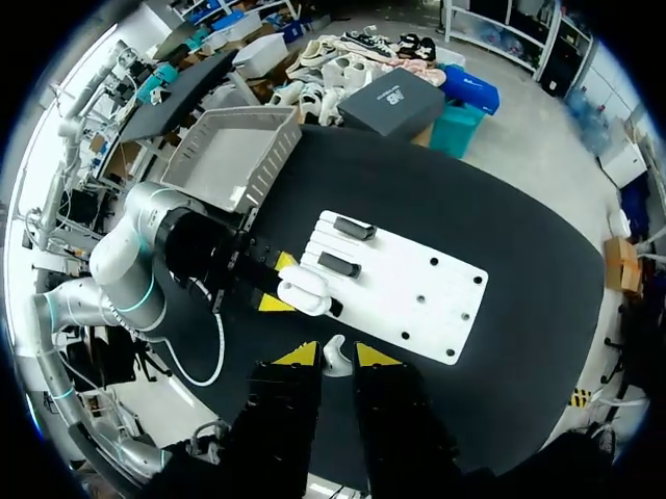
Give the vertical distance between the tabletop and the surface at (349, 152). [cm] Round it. The surface at (349, 152) is 0 centimetres above the tabletop.
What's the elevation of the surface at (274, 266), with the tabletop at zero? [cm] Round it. The surface at (274, 266) is 16 centimetres above the tabletop.
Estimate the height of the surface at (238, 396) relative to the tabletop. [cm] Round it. Relative to the tabletop, the height of the surface at (238, 396) is 0 centimetres.
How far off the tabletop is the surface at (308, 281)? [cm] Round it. The surface at (308, 281) is 17 centimetres above the tabletop.
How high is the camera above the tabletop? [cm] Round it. The lens's height over the tabletop is 35 centimetres.
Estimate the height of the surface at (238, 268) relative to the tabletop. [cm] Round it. Relative to the tabletop, the height of the surface at (238, 268) is 15 centimetres.
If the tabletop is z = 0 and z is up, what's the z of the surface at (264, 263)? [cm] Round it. Measured up from the tabletop, the surface at (264, 263) is at 15 centimetres.
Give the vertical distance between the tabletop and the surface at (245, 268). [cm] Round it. Measured up from the tabletop, the surface at (245, 268) is at 15 centimetres.
